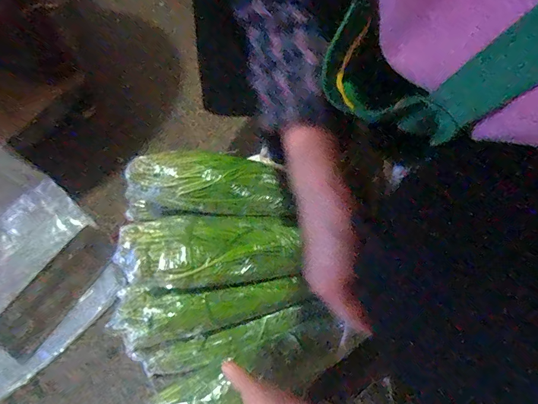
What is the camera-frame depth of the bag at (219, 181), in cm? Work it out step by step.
Edges: (125, 192), (289, 189)
True span parallel to the image plane ≈ 23.2 cm
Span in pixels = √((289 - 125)² + (192 - 189)²) = 164 px
Focal length ≈ 350 px
Depth = focal length · true span / span in pixels = 350 · 23.2 / 164 = 49.5 cm
